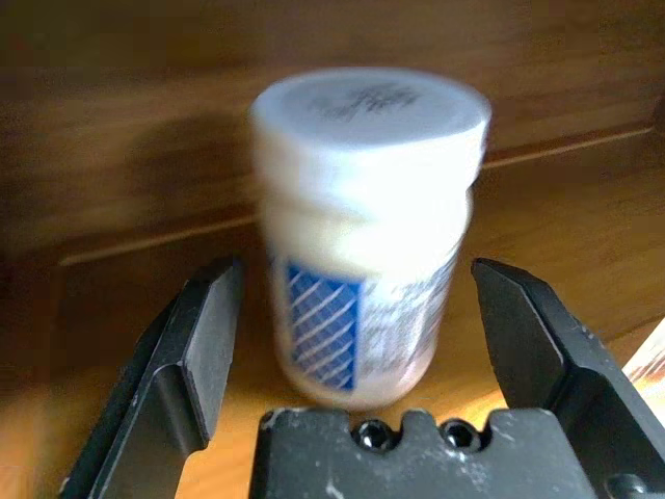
Query: Checking: how far is the spot at (387, 332) from my camera right now? Tell me briefly.
Result: About 4 inches from the camera.
Query: What's the distance to the spot at (165, 337) from the camera position? Tell me briefly.
Result: The spot at (165, 337) sits about 3 inches away.
Query: I'd like the distance from the camera to the spot at (50, 321). Tell me briefly.
Result: Around 6 inches.
Query: Depth estimate for the spot at (508, 156), please. Tell me briefly.
Result: Roughly 10 inches from the viewpoint.
Query: What is the distance between the camera and the spot at (630, 338)? Tell me briefly.
Result: The spot at (630, 338) sits about 6 inches away.
